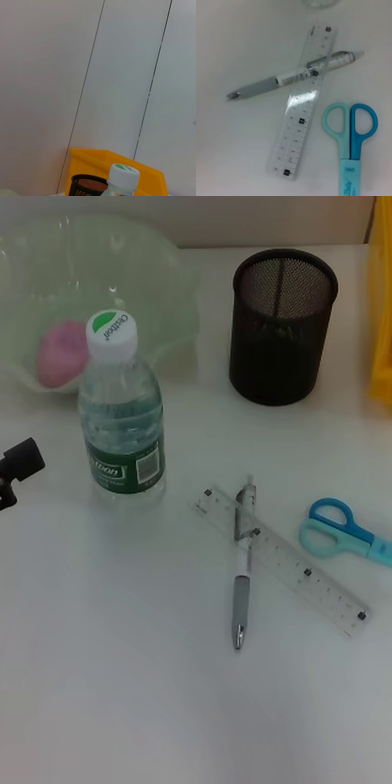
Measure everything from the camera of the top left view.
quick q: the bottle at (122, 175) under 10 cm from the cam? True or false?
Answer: False.
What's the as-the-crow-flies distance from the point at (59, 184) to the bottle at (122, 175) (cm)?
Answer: 42.7
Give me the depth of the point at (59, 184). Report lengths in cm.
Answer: 63.3
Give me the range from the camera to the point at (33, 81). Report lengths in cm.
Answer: 51.5
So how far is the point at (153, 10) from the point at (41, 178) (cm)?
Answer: 66.7
